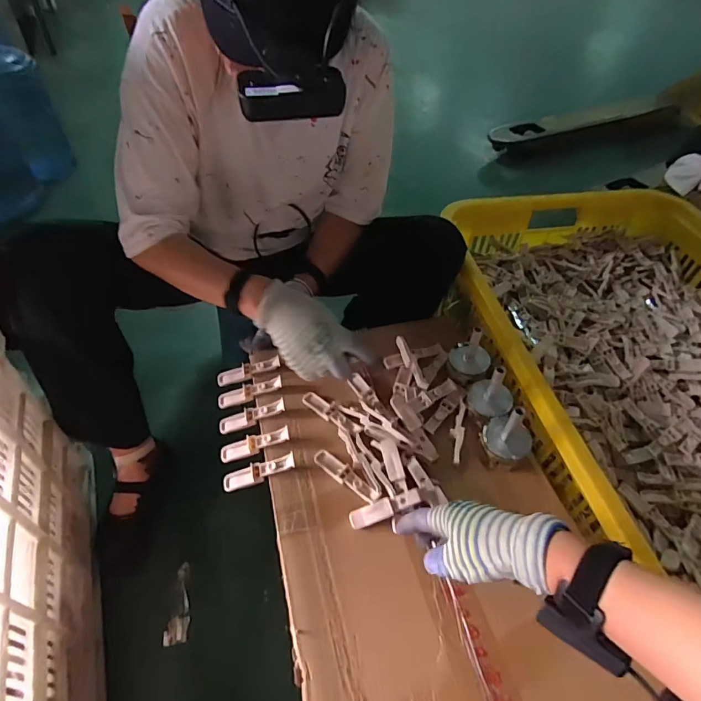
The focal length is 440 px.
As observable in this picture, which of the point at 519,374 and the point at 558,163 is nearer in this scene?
the point at 519,374

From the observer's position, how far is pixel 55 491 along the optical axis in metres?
0.738

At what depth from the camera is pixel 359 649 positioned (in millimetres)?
463

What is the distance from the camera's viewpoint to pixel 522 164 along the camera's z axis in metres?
2.042

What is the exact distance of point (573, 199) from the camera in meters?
1.021

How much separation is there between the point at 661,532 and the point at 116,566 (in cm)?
90.1

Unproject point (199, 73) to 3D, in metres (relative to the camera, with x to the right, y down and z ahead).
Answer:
(-0.196, -0.359, 0.575)

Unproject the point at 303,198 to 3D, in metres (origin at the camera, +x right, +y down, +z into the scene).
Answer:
(-0.084, -0.271, 0.788)

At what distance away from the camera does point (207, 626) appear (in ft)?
2.463

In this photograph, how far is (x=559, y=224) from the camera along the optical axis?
40.90 inches

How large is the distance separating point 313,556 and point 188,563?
0.415m

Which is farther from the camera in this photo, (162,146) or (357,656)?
(162,146)

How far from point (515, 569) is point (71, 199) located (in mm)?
2073

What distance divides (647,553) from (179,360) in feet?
3.207

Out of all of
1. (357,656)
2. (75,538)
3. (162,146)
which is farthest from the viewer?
(75,538)

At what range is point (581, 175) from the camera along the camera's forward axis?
189.2cm

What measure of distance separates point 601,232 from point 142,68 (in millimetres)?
1004

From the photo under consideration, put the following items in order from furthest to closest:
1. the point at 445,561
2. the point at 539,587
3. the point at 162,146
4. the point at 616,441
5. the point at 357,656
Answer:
the point at 616,441, the point at 162,146, the point at 357,656, the point at 445,561, the point at 539,587

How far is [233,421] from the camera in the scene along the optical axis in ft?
2.101

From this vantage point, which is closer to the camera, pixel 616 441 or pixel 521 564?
pixel 521 564

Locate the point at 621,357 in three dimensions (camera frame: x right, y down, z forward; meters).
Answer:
(0.475, 0.013, 0.777)

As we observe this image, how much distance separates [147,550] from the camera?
81.4cm

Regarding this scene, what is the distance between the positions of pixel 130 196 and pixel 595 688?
805 millimetres
